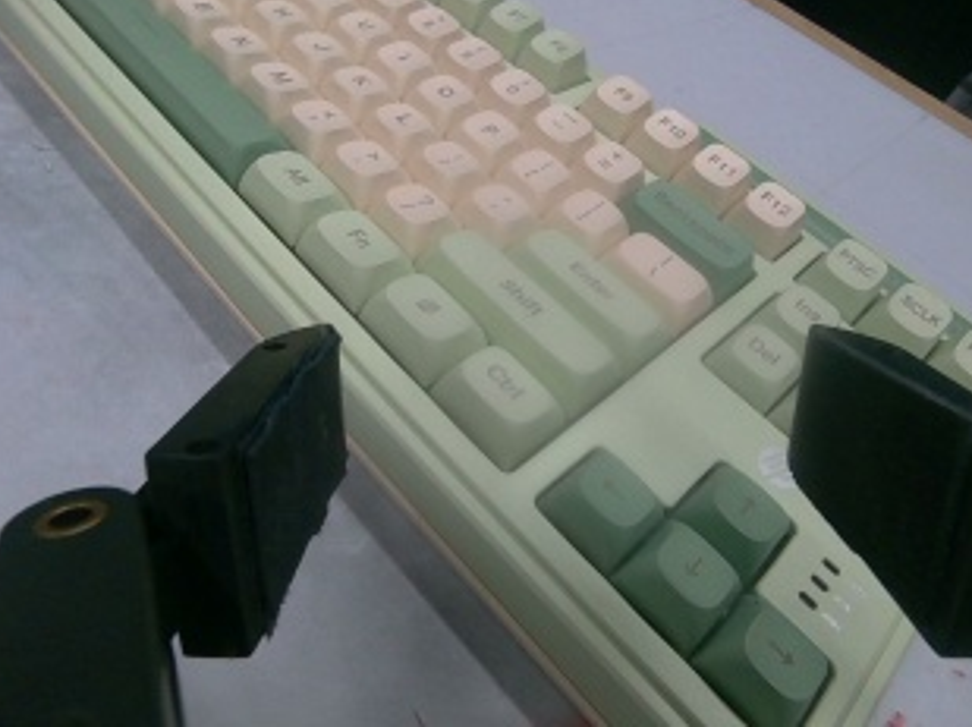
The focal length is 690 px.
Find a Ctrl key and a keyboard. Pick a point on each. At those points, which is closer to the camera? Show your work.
Ctrl key: at (489, 394), depth: about 13.2 cm
Keyboard: at (435, 190), depth: about 17.1 cm
Comparison: 13.2 < 17.1
Closer: Ctrl key
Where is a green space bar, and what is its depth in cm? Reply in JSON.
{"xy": [184, 86], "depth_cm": 16.8}
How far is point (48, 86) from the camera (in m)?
0.189
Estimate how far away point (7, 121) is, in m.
0.183
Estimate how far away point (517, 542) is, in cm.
12.4
